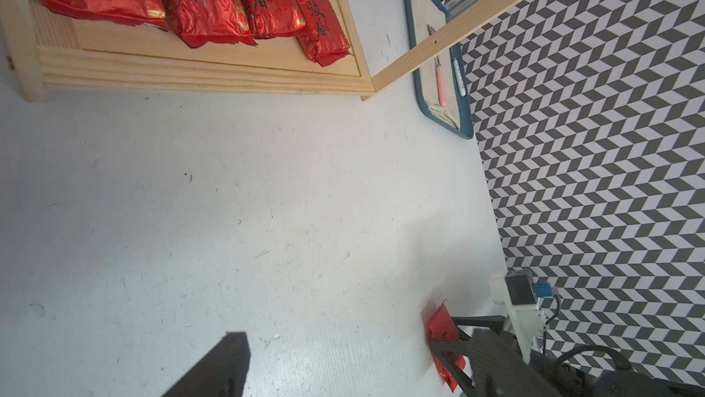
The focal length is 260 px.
Distance the end effector must still advance to draw level with the red tea bag seen at (206, 17)? Report lengths in mm. No need to be exact. Leave out the unit.

161

Should the jaws be shifted right to match up with the red tea bag seen at (206, 17)?

No.

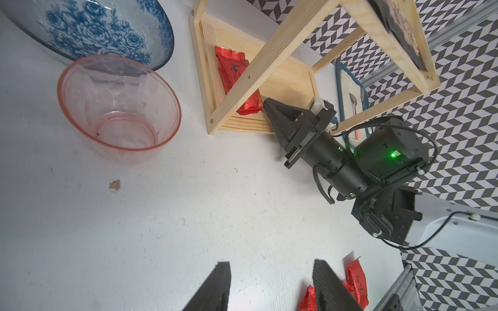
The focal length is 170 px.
Distance the end effector must still advance to draw level with the red tea bag seen at (232, 62)? Report lengths in mm. No need to be exact. Leave out the unit.

247

Should the jaws be shifted right to match up with the red tea bag seen at (232, 62)?

No.

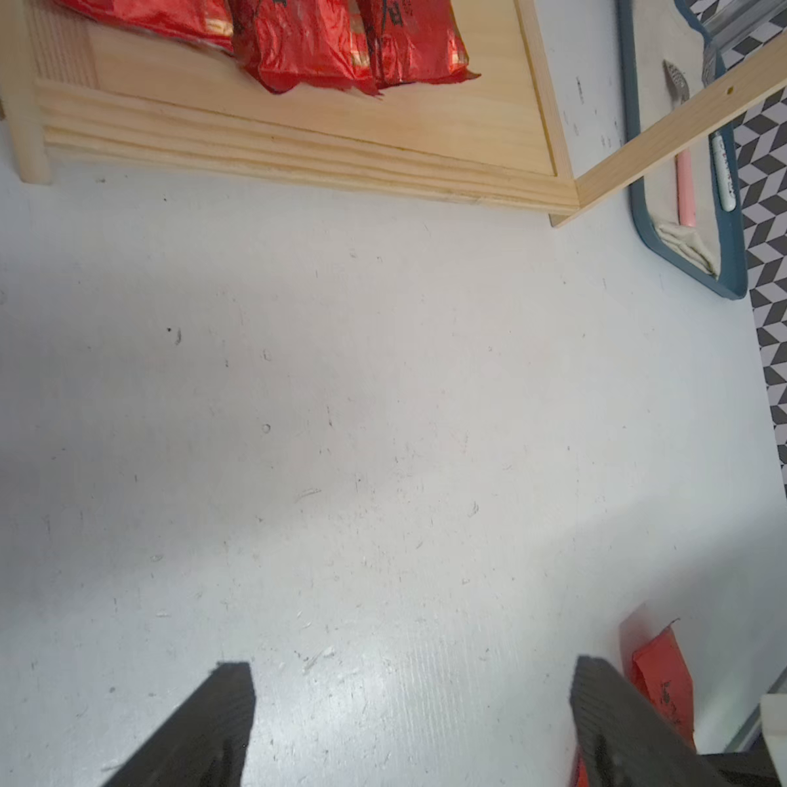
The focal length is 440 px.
Distance the end effector must still advance to draw level with the red tea bag seen at (300, 42)? Report lengths in mm. No need to be exact. Leave out the unit.

157

Should the jaws be shifted right to match up with the red tea bag seen at (300, 42)?

No.

